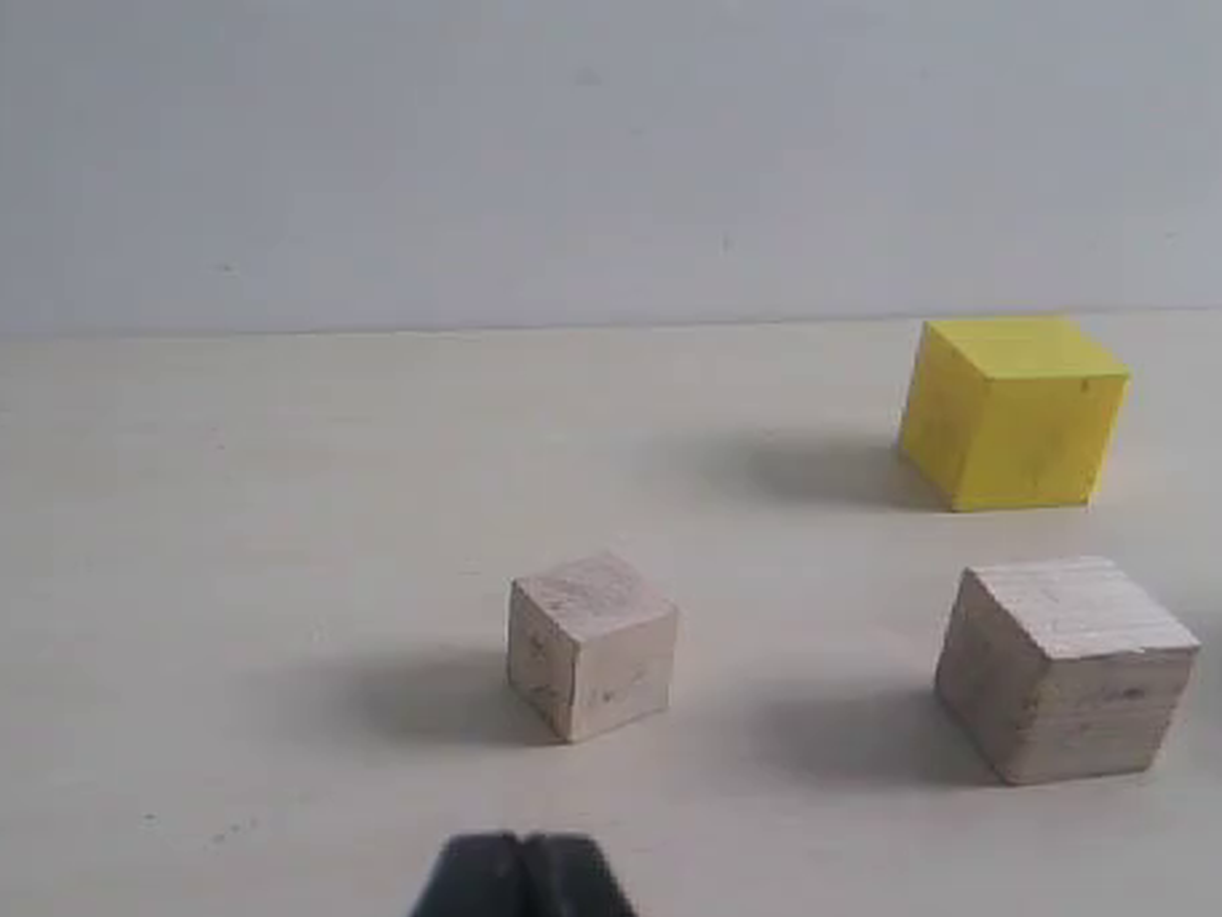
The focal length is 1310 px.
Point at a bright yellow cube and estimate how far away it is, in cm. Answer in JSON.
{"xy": [1014, 402], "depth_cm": 51.5}
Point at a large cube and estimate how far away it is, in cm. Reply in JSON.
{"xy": [1062, 675], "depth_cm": 38.1}
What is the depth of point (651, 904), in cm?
36.0
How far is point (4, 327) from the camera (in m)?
0.645
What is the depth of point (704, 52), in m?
0.622
